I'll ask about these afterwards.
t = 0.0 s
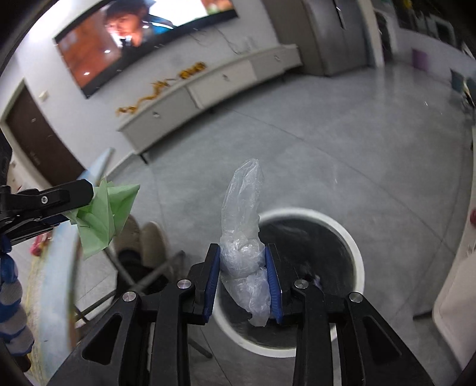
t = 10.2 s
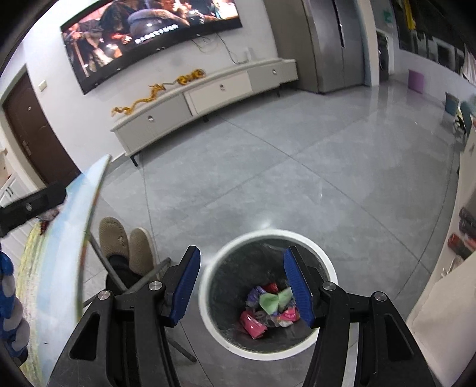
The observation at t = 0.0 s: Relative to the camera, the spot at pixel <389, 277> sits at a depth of 360 mm.
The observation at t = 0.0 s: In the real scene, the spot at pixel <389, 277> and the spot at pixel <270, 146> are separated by 783 mm, point to point.
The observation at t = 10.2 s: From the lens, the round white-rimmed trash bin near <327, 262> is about 283 mm away.
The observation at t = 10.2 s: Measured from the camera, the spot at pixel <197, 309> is 523 mm away.
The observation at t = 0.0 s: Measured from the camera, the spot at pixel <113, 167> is 1484 mm away.
